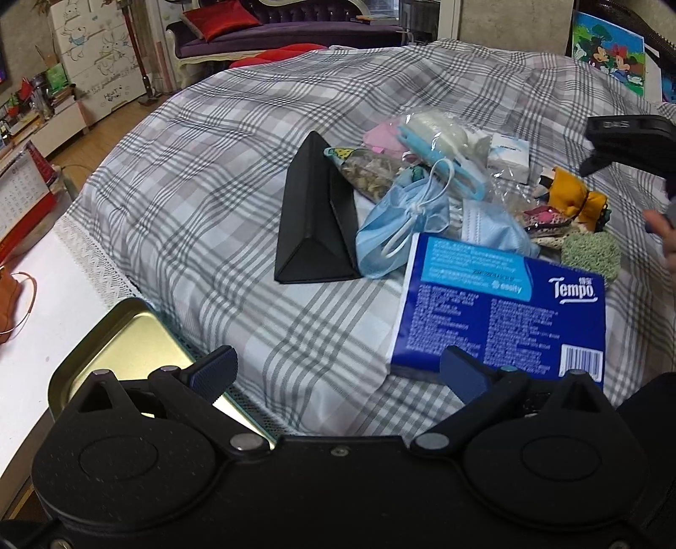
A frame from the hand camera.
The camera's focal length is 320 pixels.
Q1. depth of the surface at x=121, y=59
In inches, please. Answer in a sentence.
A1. In this image, the depth of the surface at x=121, y=59 is roughly 60.8 inches.

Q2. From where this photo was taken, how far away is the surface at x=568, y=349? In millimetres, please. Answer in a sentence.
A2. Measured from the camera, the surface at x=568, y=349 is 159 millimetres away.

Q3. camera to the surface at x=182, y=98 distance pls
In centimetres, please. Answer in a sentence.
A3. Looking through the camera, the surface at x=182, y=98 is about 51.0 centimetres away.

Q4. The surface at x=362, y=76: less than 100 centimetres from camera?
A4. yes

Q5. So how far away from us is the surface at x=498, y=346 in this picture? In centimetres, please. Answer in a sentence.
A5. The z-distance from the camera to the surface at x=498, y=346 is 16.9 centimetres.

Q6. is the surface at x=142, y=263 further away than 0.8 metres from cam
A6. no

